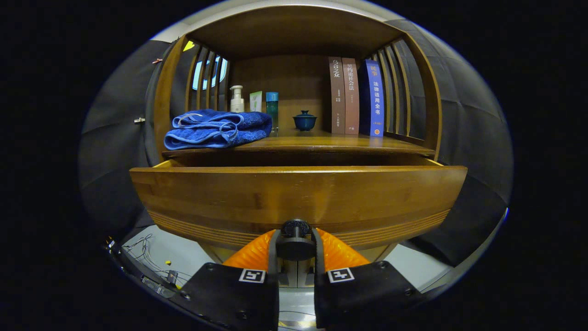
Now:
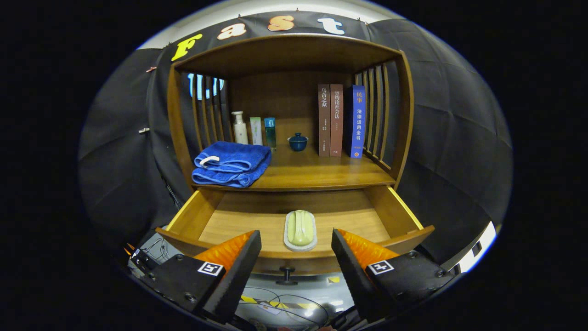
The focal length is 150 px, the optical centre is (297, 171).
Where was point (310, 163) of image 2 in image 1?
[320, 136]
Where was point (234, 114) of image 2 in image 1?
[232, 88]
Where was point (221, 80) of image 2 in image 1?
[224, 60]
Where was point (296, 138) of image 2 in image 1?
[303, 114]
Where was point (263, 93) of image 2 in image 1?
[267, 73]
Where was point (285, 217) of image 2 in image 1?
hidden
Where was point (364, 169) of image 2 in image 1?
[393, 142]
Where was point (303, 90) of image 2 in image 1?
[310, 72]
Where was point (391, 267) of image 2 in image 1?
on the gripper
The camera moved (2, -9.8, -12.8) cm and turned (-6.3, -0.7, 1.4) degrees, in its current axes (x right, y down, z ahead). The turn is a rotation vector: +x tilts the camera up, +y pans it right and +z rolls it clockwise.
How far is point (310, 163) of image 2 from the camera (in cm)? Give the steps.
In image 1: (320, 136)
Lens distortion: too large to triangulate
Estimated depth ≈ 43.6 cm
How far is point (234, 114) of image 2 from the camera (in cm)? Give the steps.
In image 1: (232, 88)
Lens distortion: too large to triangulate
Estimated depth ≈ 45.9 cm
